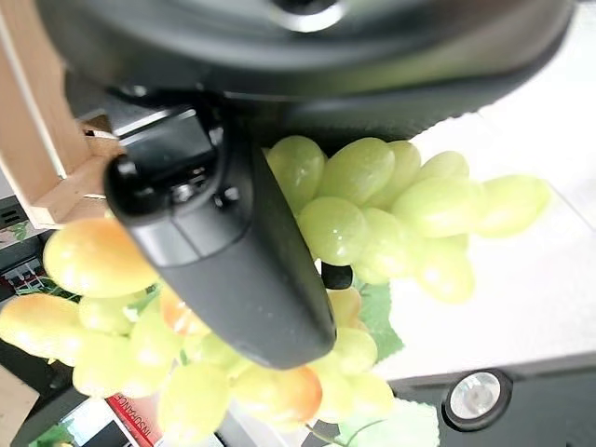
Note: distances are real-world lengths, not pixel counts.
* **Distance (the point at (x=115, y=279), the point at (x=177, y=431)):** 53 mm
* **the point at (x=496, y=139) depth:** 528 mm
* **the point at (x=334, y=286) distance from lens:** 115 mm
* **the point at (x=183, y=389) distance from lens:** 93 mm
